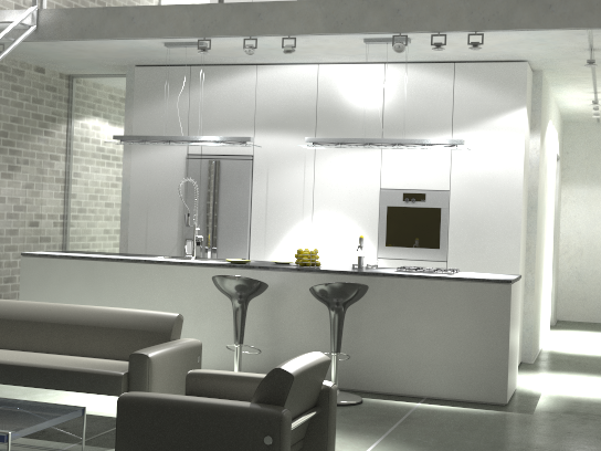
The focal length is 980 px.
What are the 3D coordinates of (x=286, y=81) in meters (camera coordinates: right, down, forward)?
(-0.14, -1.50, 10.17)

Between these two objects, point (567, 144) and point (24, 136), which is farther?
point (567, 144)

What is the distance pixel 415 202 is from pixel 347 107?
47.3 inches

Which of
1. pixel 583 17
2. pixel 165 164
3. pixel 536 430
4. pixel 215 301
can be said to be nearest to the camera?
pixel 536 430

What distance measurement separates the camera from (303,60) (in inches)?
392

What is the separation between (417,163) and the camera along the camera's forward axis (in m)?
9.76

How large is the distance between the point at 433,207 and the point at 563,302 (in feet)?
19.5

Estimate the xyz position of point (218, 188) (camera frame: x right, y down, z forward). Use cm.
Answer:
(-87, -39, 1033)

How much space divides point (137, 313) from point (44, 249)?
4.91 metres

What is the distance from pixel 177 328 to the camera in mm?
6688

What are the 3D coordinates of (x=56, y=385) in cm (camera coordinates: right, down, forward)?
(-152, 99, 609)

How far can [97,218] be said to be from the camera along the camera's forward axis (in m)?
11.6

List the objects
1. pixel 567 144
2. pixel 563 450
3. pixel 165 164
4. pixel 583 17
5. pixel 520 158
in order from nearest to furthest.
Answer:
1. pixel 563 450
2. pixel 583 17
3. pixel 520 158
4. pixel 165 164
5. pixel 567 144

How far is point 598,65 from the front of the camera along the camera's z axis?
963cm

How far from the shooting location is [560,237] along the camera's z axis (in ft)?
48.8

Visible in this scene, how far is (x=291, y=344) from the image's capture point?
815 cm

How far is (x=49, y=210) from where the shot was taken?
11.4 metres

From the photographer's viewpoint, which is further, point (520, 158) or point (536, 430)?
point (520, 158)

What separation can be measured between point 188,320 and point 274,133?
2.61 m

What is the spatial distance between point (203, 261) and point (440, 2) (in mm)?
3005

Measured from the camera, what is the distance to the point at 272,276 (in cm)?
820

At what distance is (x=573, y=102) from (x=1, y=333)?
27.0ft

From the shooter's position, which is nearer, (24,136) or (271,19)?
(271,19)
